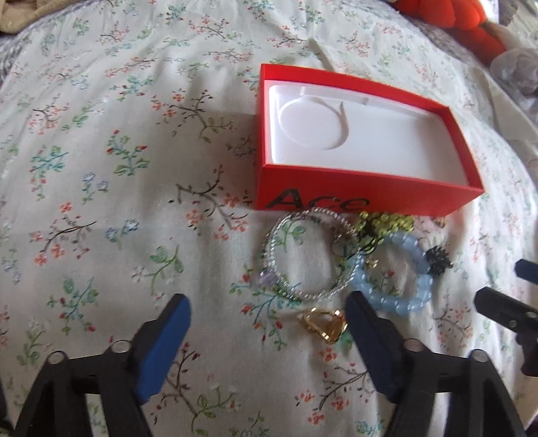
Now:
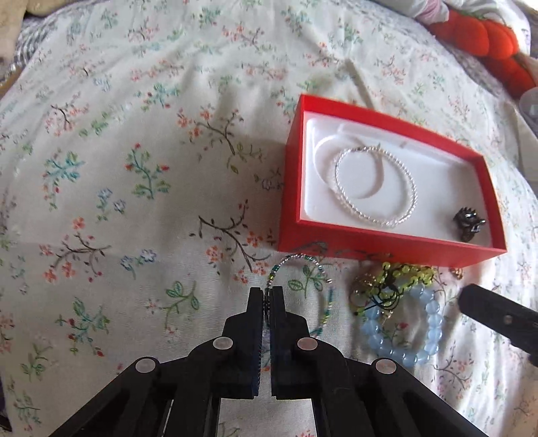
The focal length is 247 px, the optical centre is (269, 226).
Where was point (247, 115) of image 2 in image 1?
[216, 93]
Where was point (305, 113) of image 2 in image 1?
[266, 80]
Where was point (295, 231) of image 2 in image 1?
[266, 180]
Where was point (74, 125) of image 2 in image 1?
[56, 123]
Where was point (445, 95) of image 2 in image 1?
[411, 64]
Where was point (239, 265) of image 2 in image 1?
[218, 224]
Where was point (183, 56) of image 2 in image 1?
[153, 51]
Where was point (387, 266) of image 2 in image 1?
[365, 215]
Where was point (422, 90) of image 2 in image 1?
[387, 61]
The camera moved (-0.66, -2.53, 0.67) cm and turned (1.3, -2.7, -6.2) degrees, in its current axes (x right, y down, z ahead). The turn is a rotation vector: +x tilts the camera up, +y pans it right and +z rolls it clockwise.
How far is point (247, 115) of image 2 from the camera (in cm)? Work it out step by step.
Match in image 1: (216, 93)
Lens distortion: too large to triangulate
Estimated depth ≈ 19.6 cm
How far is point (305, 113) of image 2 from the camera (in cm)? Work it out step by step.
Match in image 1: (266, 80)
Lens distortion: too large to triangulate
Estimated depth ≈ 15.6 cm
